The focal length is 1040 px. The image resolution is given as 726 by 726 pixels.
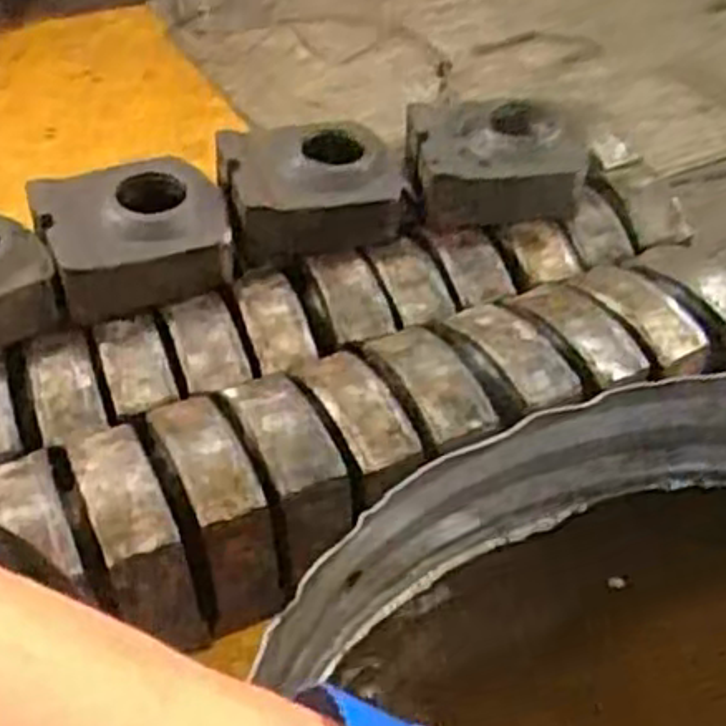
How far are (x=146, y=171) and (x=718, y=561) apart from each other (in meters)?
0.758

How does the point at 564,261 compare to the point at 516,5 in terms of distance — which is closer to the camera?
the point at 564,261

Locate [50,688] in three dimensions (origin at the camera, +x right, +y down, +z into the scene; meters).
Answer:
(-0.092, 0.096, 0.302)

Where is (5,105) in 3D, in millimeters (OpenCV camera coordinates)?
(-605, -435, 1791)

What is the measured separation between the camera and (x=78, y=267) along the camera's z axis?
1.054 m

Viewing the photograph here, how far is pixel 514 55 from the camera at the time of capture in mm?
1945

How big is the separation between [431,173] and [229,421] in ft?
1.214

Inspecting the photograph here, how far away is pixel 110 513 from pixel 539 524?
0.392m

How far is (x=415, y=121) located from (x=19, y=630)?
100.2 cm

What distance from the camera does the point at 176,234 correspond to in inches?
42.56

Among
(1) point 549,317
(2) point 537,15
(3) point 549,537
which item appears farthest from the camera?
(2) point 537,15

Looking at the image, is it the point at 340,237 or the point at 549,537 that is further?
the point at 340,237

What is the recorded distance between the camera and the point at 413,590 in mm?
625

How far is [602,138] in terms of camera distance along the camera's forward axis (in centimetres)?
133.7

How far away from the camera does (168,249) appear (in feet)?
3.526

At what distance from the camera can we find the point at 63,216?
111.9 cm

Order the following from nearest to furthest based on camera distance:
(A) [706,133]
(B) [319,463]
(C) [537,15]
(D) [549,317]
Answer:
1. (B) [319,463]
2. (D) [549,317]
3. (A) [706,133]
4. (C) [537,15]

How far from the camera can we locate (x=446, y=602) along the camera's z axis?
63.4 cm

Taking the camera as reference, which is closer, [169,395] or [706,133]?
[169,395]

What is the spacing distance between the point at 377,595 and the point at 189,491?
340 millimetres

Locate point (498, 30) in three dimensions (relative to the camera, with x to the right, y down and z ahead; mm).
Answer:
(261, -643, 2077)

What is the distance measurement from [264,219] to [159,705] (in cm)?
82.9

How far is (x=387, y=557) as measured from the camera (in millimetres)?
588
